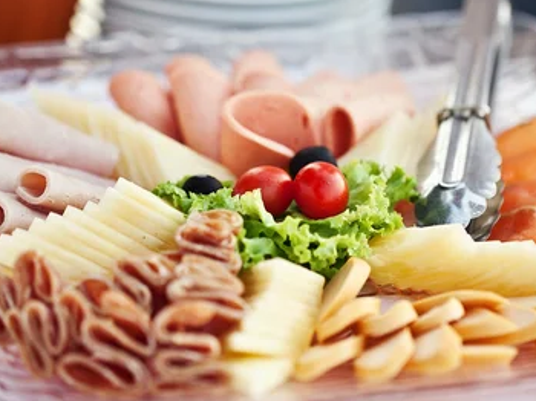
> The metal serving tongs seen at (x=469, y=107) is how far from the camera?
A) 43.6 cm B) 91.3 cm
B
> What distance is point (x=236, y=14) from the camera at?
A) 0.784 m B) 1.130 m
B
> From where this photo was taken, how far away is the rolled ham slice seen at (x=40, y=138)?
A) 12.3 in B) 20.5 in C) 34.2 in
C
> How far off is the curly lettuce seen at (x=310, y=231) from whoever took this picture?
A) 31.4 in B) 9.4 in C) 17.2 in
A
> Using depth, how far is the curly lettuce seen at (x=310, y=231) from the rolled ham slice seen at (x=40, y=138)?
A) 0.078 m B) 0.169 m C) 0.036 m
B
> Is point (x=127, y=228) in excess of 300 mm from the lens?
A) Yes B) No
A
